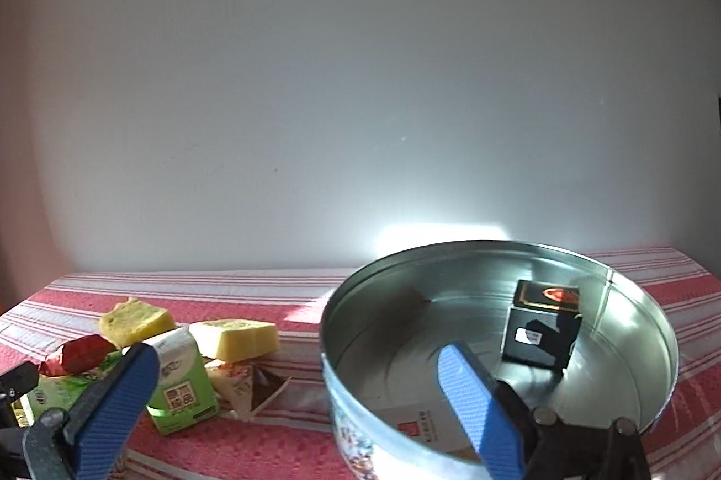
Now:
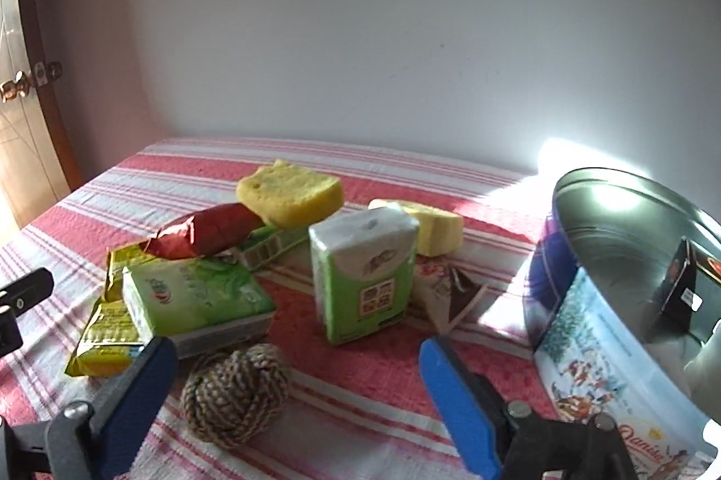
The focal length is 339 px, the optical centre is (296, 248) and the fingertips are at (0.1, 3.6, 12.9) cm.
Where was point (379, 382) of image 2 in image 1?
[194, 459]
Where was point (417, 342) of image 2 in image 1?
[227, 429]
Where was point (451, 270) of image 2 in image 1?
[255, 370]
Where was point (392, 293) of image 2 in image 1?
[192, 393]
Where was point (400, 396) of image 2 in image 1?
[209, 467]
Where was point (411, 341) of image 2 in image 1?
[222, 428]
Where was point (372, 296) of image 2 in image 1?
[175, 395]
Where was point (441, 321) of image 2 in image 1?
[244, 411]
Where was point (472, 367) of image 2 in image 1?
[269, 443]
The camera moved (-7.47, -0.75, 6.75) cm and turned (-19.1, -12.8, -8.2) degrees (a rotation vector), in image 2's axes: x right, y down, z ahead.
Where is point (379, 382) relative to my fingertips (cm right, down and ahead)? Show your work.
Match in image 1: (194, 459)
Lens distortion: too large to triangulate
Depth by eye ≈ 15.6 cm
Right of the camera ≈ 4.1 cm
Down from the camera ≈ 6.7 cm
From the fingertips = (right, down, depth) − fingertips = (4.1, 6.7, 15.6) − (0.1, 3.6, 12.9) = (4.0, 3.1, 2.7) cm
Is that point where the fingertips would close? no
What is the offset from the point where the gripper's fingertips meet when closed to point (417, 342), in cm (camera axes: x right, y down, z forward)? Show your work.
Match in image 1: (227, 429)
Lens distortion: too large to triangulate
Depth by eye ≈ 17.2 cm
Right of the camera ≈ 6.6 cm
Down from the camera ≈ 5.1 cm
From the fingertips = (right, down, depth) − fingertips = (6.6, 5.1, 17.2) − (0.1, 3.6, 12.9) = (6.5, 1.5, 4.3) cm
Is that point where the fingertips would close? no
